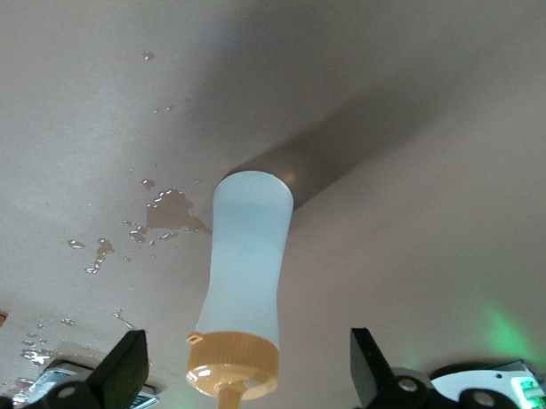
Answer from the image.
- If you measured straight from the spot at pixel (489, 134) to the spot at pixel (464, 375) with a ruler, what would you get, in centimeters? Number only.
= 42.1
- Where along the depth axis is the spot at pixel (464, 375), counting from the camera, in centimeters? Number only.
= 51.1
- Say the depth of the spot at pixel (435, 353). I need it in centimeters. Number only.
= 50.5
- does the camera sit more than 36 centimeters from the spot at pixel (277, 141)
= No.
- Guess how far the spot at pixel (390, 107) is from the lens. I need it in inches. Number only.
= 9.6
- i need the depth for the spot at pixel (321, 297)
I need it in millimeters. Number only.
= 414
